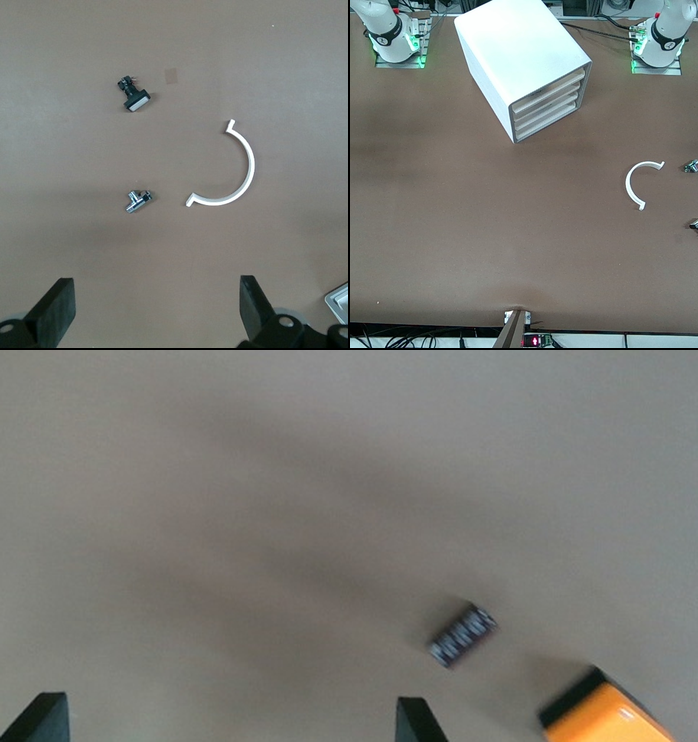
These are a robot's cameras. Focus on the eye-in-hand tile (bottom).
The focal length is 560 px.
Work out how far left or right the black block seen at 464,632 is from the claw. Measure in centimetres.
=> right 18.8
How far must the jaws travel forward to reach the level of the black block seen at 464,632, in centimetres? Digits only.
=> 33.8
